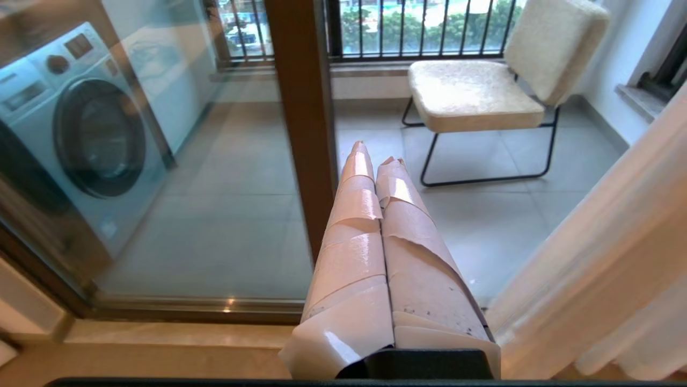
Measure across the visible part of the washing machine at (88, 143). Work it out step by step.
Real size ≈ 46.6 cm
Endpoints: (34, 51), (137, 225)
Size in the image = √((137 - 34)² + (225 - 51)²) = 202 px
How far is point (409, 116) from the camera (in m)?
2.222
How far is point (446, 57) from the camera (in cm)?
222.4
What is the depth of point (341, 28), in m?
2.158
